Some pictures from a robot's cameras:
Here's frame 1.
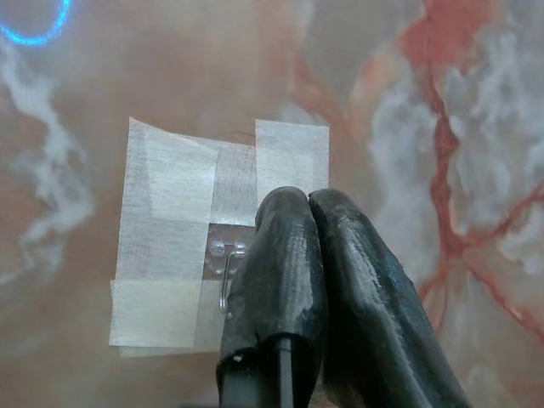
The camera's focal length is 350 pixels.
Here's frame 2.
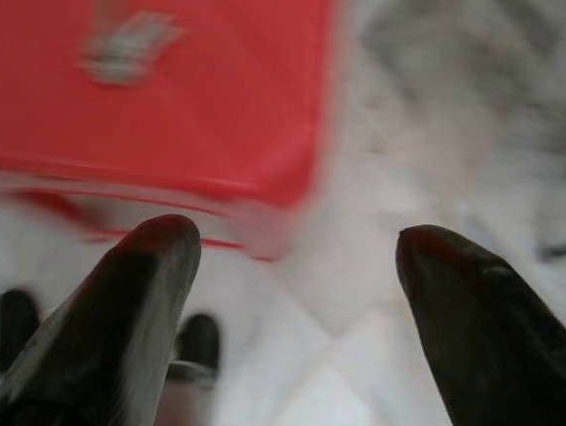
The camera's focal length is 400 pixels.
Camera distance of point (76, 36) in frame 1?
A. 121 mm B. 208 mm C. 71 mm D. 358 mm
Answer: A.
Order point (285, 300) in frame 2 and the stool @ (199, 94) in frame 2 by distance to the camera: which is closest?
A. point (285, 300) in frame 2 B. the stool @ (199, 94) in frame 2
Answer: B.
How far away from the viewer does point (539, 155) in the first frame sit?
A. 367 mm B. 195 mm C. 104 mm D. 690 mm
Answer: B.
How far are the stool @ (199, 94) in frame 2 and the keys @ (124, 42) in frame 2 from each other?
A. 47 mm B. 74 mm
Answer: A.
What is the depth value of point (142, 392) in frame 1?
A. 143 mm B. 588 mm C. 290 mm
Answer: A.
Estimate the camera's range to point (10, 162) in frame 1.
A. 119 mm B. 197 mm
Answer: A.
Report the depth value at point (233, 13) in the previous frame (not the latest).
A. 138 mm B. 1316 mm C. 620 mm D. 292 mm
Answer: A.
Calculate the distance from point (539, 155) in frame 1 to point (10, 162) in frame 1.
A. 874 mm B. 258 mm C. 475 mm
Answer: B.
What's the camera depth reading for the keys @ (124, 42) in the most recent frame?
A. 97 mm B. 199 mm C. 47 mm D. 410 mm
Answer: B.
